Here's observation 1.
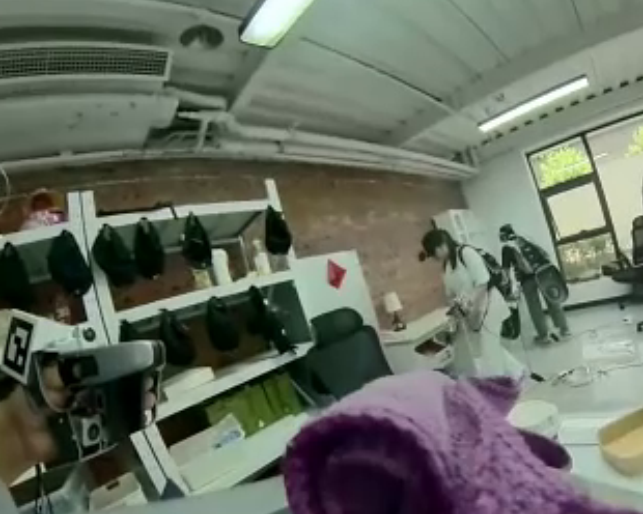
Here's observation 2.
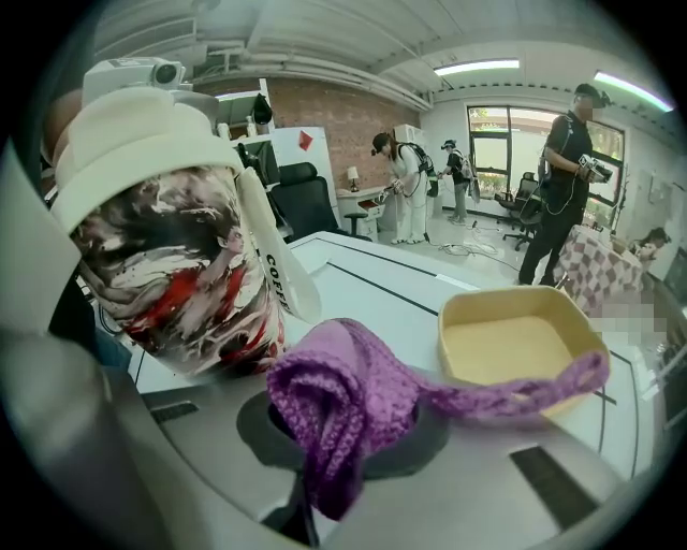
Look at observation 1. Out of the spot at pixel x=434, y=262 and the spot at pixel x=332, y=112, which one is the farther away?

Checking the spot at pixel x=434, y=262 against the spot at pixel x=332, y=112, the farther from the camera turns out to be the spot at pixel x=434, y=262.

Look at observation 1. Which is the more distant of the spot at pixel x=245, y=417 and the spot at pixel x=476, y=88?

Between the spot at pixel x=476, y=88 and the spot at pixel x=245, y=417, the one that lies farther from the camera is the spot at pixel x=476, y=88.

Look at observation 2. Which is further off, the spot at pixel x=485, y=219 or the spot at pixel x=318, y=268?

Between the spot at pixel x=318, y=268 and the spot at pixel x=485, y=219, the one that lies farther from the camera is the spot at pixel x=485, y=219.

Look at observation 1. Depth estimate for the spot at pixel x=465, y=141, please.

The spot at pixel x=465, y=141 lies at roughly 4.48 meters from the camera.

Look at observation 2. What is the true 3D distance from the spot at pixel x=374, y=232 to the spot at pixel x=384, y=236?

The spot at pixel x=384, y=236 lies at a distance from the spot at pixel x=374, y=232 of about 0.29 meters.

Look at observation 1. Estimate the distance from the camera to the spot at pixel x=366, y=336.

The spot at pixel x=366, y=336 appears at a camera distance of 2.02 meters.

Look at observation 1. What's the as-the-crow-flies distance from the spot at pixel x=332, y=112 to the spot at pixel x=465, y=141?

The distance from the spot at pixel x=332, y=112 to the spot at pixel x=465, y=141 is 2.50 meters.

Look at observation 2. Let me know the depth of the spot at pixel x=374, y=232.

The spot at pixel x=374, y=232 has a depth from the camera of 2.53 meters.

